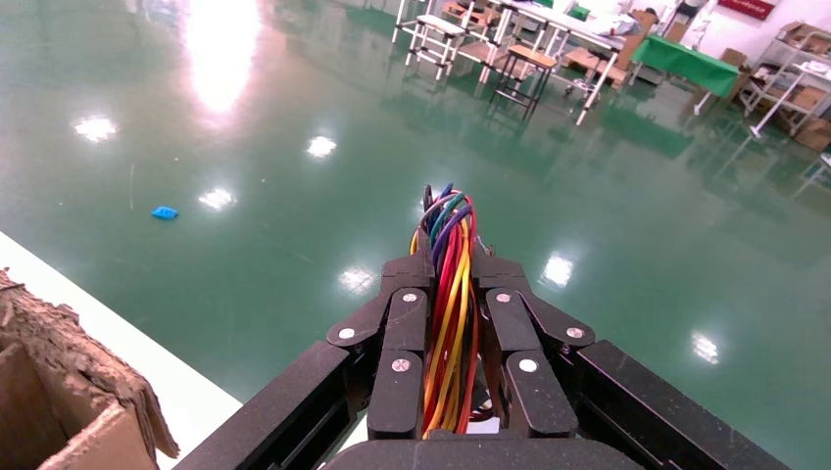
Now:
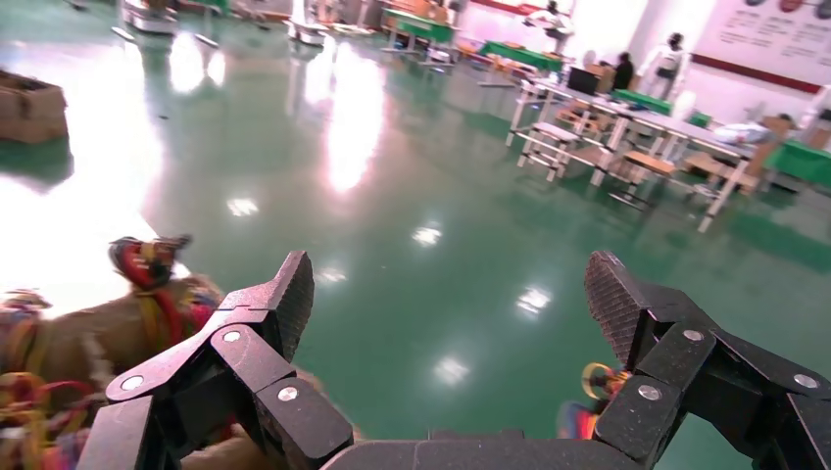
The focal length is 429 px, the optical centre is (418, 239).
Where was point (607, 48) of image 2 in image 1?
out of view
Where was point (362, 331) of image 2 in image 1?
[250, 251]
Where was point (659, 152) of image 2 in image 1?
[542, 46]
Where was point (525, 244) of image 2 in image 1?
[417, 147]
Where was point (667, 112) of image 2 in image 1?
[549, 3]
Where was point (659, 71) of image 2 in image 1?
out of view
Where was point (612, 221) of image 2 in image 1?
[500, 119]
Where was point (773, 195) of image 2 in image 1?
[638, 87]
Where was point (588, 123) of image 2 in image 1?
[474, 17]
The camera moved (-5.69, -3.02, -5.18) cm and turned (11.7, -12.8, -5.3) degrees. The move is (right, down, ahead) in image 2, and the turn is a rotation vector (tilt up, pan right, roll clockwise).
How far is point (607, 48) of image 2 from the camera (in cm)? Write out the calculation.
In image 1: out of view, so can't triangulate
Depth ≈ 646.3 cm
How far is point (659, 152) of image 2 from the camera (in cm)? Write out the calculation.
In image 1: (542, 46)
Lens distortion: small
With the camera's turn undone = (542, 46) rotated by (-11.7, 12.8, 5.3) degrees = (657, 147)
Parallax in y = 147 - 152 = -5 px, too small to triangulate
Depth ≈ 415.1 cm
